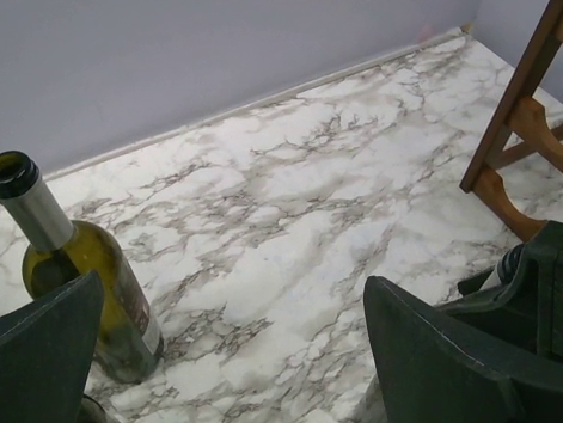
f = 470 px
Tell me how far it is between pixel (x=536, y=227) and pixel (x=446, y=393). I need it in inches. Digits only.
21.1
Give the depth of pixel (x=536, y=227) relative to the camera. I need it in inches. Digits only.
21.9
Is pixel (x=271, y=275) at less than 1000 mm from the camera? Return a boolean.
True
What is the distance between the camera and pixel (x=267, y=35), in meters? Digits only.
0.674
